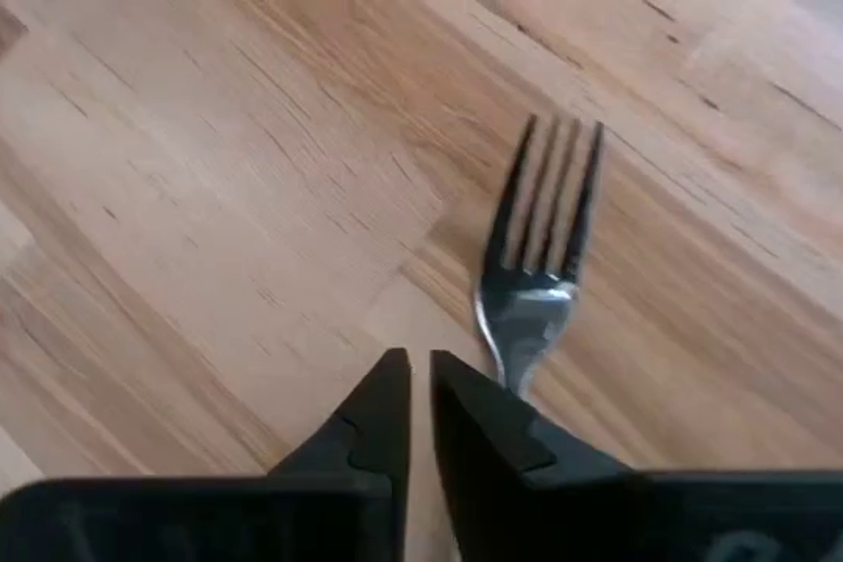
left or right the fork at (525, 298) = right
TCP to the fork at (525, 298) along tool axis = 21mm
